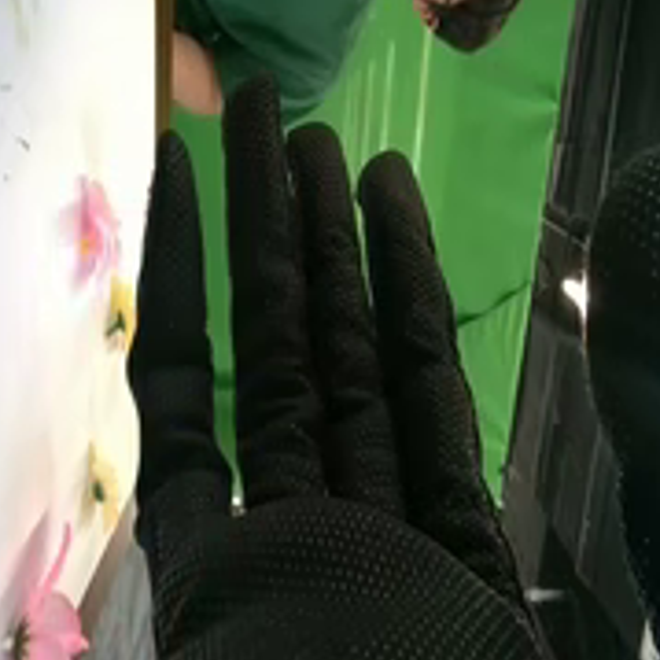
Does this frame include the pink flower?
yes
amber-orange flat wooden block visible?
no
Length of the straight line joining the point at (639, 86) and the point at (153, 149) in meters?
2.390 meters or so.
